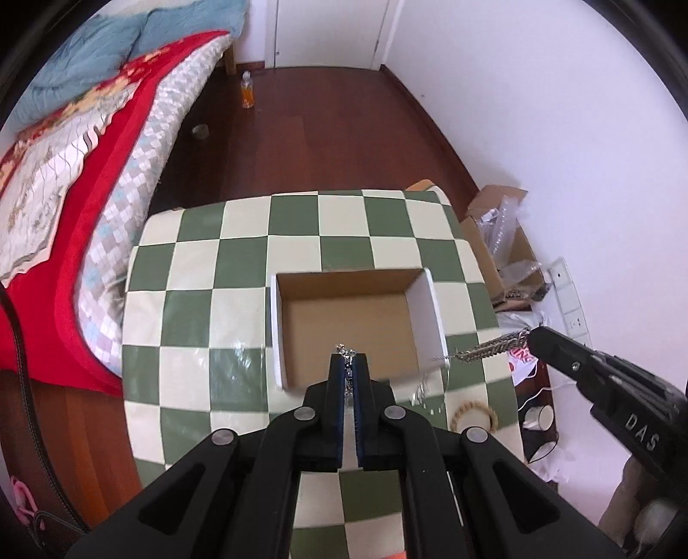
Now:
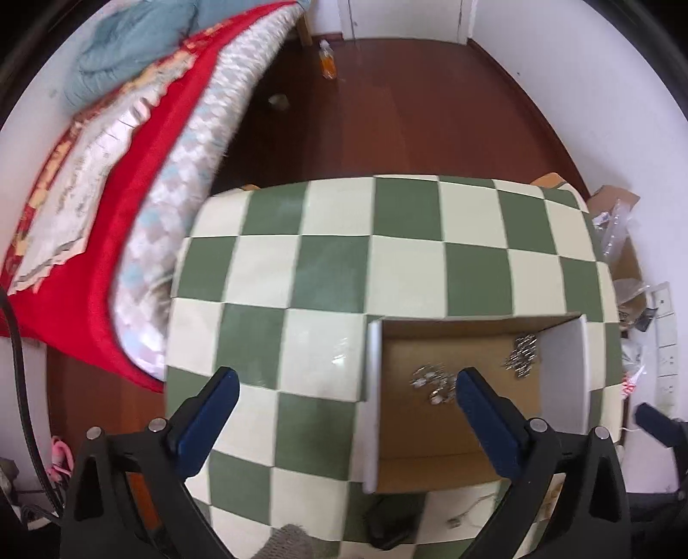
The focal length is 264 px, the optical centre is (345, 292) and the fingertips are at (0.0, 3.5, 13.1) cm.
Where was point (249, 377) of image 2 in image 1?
[188, 342]
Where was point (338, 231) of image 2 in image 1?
[246, 234]
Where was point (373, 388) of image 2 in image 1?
[274, 329]
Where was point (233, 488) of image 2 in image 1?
[181, 439]
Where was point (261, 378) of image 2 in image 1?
[197, 341]
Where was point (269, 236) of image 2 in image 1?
[197, 241]
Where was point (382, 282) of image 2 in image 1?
[277, 266]
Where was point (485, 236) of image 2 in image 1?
[352, 229]
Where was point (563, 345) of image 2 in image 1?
[419, 295]
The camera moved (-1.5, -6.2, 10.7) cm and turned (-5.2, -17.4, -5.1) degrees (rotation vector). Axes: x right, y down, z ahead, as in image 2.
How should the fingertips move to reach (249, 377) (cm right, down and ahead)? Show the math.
In image 1: (188, 342)
Lens distortion: large, but it has little effect on this depth
Without the rotation = (188, 342) rotated by (5.2, 17.4, 5.1) degrees = (281, 304)
Shift in y = 304 - 377 = -73 px
Pixels from centre = 304 - 292 = 12 px
Depth = (focal length * move down - pixels from centre * move ahead) / shift = (264 * (-6.2) - 12 * 10.7) / (-73) = (-1636.8 - 128.4) / (-73) = -1765.2 / (-73) = 24.2 cm
Right of the camera ≈ -9.6 cm
Down from the camera ≈ 8.6 cm
Offset = (right, down, depth) - fingertips = (-9.6, 8.6, 24.2) - (0.0, 3.5, 13.1) = (-9.6, 5.1, 11.1) cm
Is that point where the fingertips would close? no
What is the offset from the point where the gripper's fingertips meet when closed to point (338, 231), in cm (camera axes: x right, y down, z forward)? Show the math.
In image 1: (246, 234)
Lens distortion: too large to triangulate
Depth by eye ≈ 26.8 cm
Right of the camera = (x - centre x) * depth / focal length = (338 - 345) * 26.8 / 264 = -0.7 cm
Down from the camera = (y - centre y) * depth / focal length = (231 - 292) * 26.8 / 264 = -6.2 cm
Offset = (right, down, depth) - fingertips = (-0.7, -6.2, 26.8) - (0.0, 3.5, 13.1) = (-0.7, -9.7, 13.7) cm
Is that point where the fingertips would close? no
